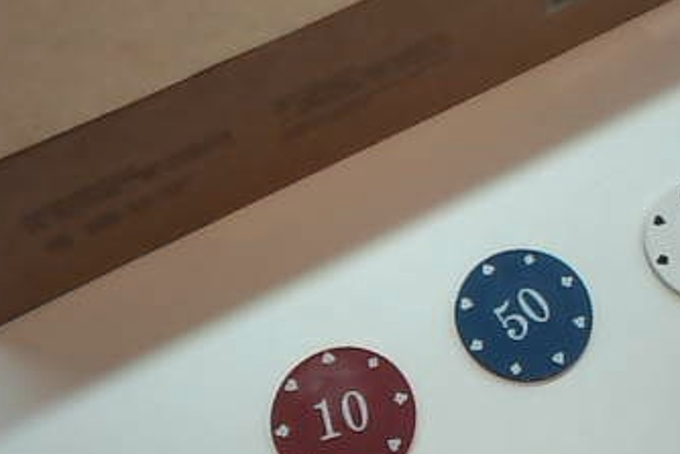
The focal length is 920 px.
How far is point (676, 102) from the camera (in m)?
0.288
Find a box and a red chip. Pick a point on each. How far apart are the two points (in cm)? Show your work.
Box: pixel (43, 100), depth ≈ 21.0 cm
Red chip: pixel (343, 408), depth ≈ 24.8 cm
Difference across the image ≈ 10.1 cm
Depth difference = 24.8 − 21.0 = 3.8 cm
Straight-line distance = √(difference across the image² + depth difference²) = √(10.1² + 3.8²) = 10.8 cm
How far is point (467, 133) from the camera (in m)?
0.284
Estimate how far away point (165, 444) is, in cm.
24.6
